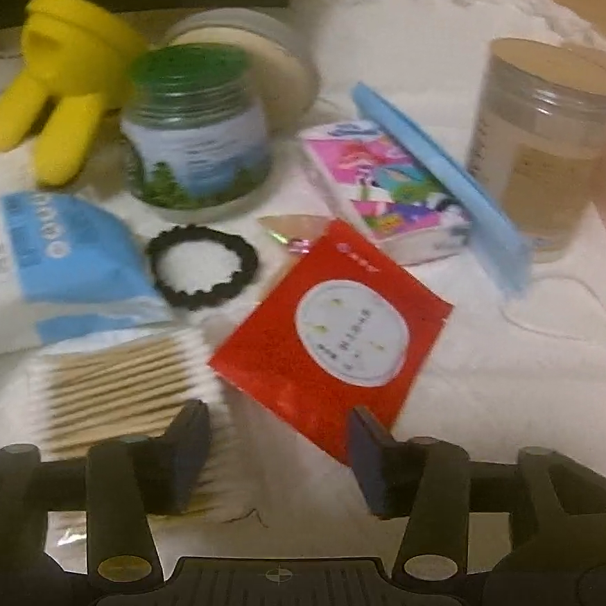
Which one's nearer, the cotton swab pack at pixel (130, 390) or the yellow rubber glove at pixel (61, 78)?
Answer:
The cotton swab pack.
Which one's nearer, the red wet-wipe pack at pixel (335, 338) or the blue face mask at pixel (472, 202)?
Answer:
The red wet-wipe pack.
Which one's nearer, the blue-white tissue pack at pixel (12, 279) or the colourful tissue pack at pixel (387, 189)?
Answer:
The blue-white tissue pack.
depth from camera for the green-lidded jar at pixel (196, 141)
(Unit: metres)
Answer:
~0.234 metres.
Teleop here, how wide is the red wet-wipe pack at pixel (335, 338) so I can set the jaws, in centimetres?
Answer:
~6.6 centimetres.
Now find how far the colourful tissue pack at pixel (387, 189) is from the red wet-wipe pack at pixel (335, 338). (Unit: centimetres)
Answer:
~9.2 centimetres.
